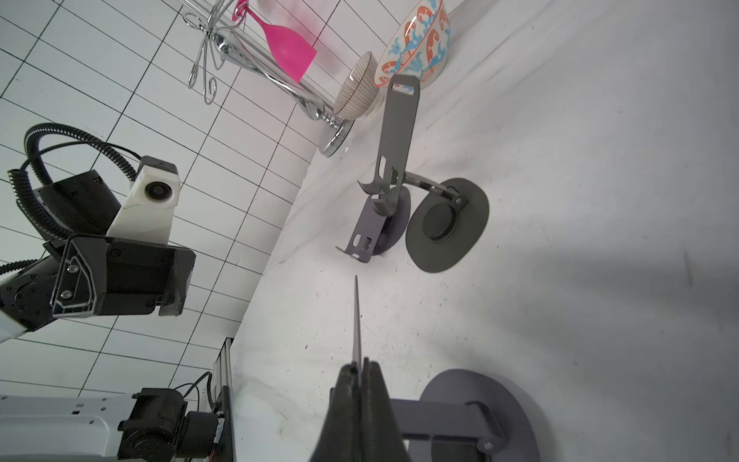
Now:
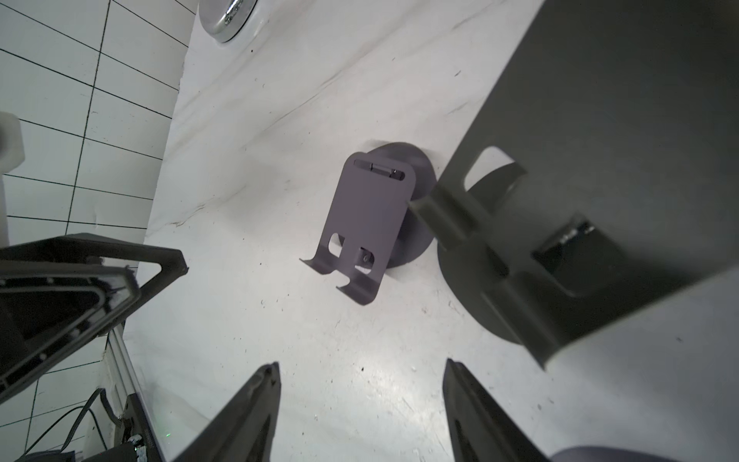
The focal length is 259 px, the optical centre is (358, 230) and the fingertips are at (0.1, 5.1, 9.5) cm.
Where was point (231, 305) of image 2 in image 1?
[300, 302]
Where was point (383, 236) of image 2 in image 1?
[375, 229]
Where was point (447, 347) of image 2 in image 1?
[403, 287]
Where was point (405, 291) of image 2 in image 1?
[388, 261]
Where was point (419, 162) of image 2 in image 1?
[404, 197]
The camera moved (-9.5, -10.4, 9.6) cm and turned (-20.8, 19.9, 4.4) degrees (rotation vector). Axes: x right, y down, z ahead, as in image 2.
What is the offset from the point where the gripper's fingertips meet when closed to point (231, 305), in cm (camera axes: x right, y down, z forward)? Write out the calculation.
Match in image 1: (300, 302)
Lens distortion: small
Corrected for the turn = (300, 302) rotated by (20.8, -19.9, -4.4) degrees = (200, 217)
Parallax in y = 217 − 305 = -88 px
Pixels from centre = 217 − 230 = -13 px
Depth = (focal length × move down − pixels from centre × move ahead) / parallax = (259 × (-10.4) − (-13) × 9.6) / (-88) = (-2693.6 − (-124.8)) / (-88) = -2568.8 / (-88) = 29.2 cm
Right of the camera ≈ -14.3 cm
Down from the camera ≈ 7.9 cm
Offset = (right, down, depth) − fingertips = (-14.3, 7.9, 29.2) − (0.1, 5.1, 9.5) = (-14.4, 2.8, 19.7) cm
Between the fingers? no
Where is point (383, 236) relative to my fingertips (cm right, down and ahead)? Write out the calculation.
Match in image 1: (375, 229)
Lens distortion: small
Corrected for the turn = (375, 229) rotated by (20.8, -19.9, -4.4) degrees = (276, 130)
Parallax in x = 276 − 383 = -107 px
Pixels from centre = 276 − 358 = -82 px
Depth = (focal length × move right − pixels from centre × move ahead) / parallax = (259 × (-9.5) − (-82) × 9.6) / (-107) = (-2460.5 − (-787.2)) / (-107) = -1673.3 / (-107) = 15.6 cm
Right of the camera = (x − centre x) × depth / focal length = (383 − 358) × 15.6 / 259 = 1.5 cm
Down from the camera = (y − centre y) × depth / focal length = (236 − 230) × 15.6 / 259 = 0.4 cm
Offset = (right, down, depth) − fingertips = (1.5, 0.4, 15.6) − (0.1, 5.1, 9.5) = (1.4, -4.7, 6.1) cm
Between the fingers? no
